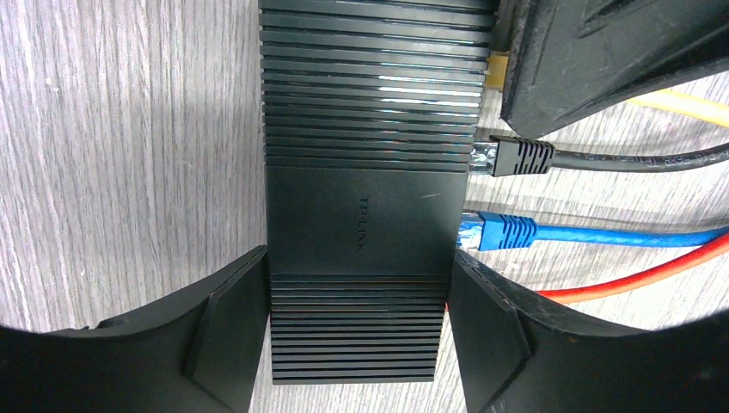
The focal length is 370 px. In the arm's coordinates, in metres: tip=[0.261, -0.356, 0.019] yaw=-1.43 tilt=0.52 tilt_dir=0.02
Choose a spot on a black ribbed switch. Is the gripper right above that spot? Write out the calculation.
Black ribbed switch: pixel (357, 215)
Where the gripper would land: (356, 252)
Error right in the image ≈ 0.000 m
Error up in the image ≈ 0.025 m
Image right, in the arm's axes = (cos(yaw), sin(yaw)) = (cos(-1.43), sin(-1.43)) = (0.140, -0.990)
Image up, in the arm's axes = (-sin(yaw), cos(yaw)) = (0.990, 0.140)
Move = error right × image right + error up × image up = 0.000 × (0.140, -0.990) + 0.025 × (0.990, 0.140) = (0.025, 0.004) m
Goal = tip + move = (0.261, -0.356) + (0.025, 0.004) = (0.286, -0.352) m
Length of the move = √(0.025² + 0.004²) = 0.025 m
Lined up (within 0.02 m)? 0.025 ≥ 0.02, so no
